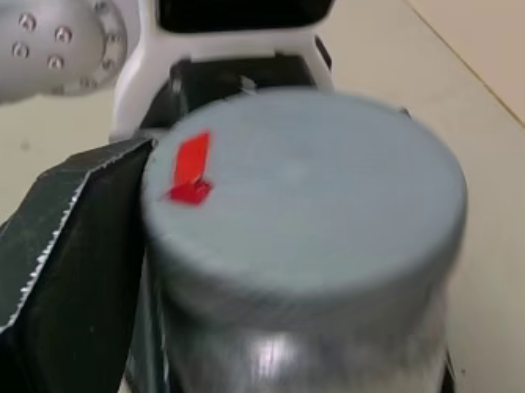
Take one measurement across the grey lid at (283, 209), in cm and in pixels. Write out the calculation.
True span ≈ 4.3 cm
Edges: (142, 209), (464, 209)
Span in the image = 464 − 142 = 322 px
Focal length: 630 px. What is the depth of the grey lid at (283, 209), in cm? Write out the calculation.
Depth = focal length × true span / span in the image = 630 × 4.3 / 322 = 8.4 cm
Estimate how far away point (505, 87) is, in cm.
48.5
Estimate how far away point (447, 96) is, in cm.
47.2
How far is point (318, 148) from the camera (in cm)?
9.3
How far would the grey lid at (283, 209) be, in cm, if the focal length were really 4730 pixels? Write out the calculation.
Depth = focal length × true span / span in the image = 4730 × 4.3 / 322 = 63.2 cm
